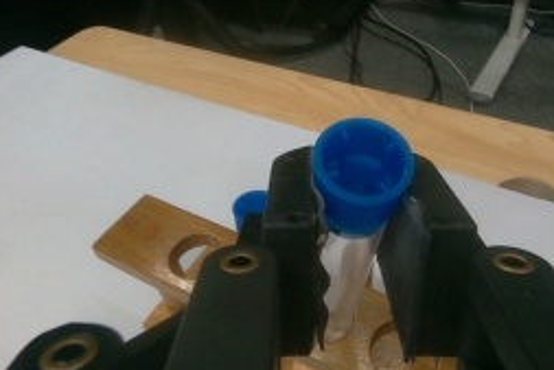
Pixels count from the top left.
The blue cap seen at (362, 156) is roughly two centimetres across.
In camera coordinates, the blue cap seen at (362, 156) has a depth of ten centimetres.
